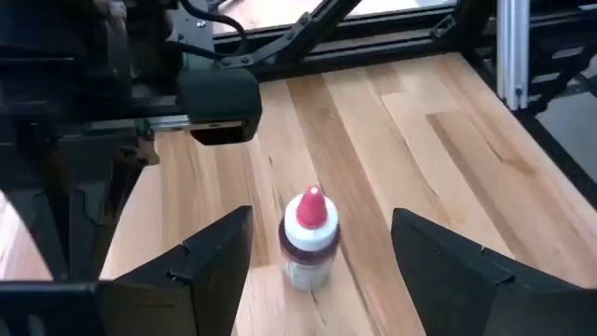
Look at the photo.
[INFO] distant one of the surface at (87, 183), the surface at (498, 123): surface at (498, 123)
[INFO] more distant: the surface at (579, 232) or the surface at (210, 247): surface at (579, 232)
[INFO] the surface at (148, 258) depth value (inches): 9.3
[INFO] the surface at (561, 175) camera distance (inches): 11.1
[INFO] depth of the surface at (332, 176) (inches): 11.0
